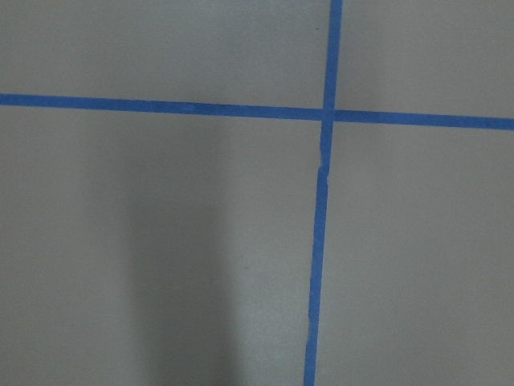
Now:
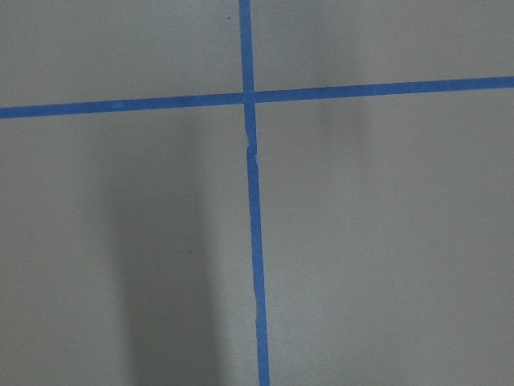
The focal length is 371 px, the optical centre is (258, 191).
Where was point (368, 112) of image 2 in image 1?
[449, 143]
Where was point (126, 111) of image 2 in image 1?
[196, 114]
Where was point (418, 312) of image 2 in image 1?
[472, 353]
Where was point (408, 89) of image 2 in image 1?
[494, 124]
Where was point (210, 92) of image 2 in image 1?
[287, 104]
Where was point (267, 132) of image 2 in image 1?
[341, 152]
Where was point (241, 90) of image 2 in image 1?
[319, 105]
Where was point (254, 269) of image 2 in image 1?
[309, 292]
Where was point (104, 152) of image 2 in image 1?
[168, 155]
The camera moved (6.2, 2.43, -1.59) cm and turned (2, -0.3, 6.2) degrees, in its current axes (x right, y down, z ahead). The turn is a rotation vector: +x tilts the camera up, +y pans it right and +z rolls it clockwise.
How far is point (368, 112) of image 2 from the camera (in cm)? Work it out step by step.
In image 1: (449, 143)
Lens distortion: small
With the camera's turn undone = (449, 143) rotated by (-2, 0.3, -6.2) degrees = (445, 136)
Disparity in x = 445 − 368 = 77 px
Pixels from centre = 445 − 258 = 187 px
Depth = (focal length × move right − pixels from centre × move ahead) / disparity = (371 × 6.2 − 187 × (-1.59)) / 77 = (2300.2 − (-297.33)) / 77 = 2597.53 / 77 = 33.7 cm
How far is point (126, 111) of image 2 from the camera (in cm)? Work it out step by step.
In image 1: (196, 114)
Lens distortion: small
With the camera's turn undone = (196, 114) rotated by (-2, 0.3, -6.2) degrees = (191, 134)
Disparity in x = 191 − 126 = 65 px
Pixels from centre = 191 − 258 = -67 px
Depth = (focal length × move right − pixels from centre × move ahead) / disparity = (371 × 6.2 − (-67) × (-1.59)) / 65 = (2300.2 − 106.53) / 65 = 2193.67 / 65 = 33.7 cm
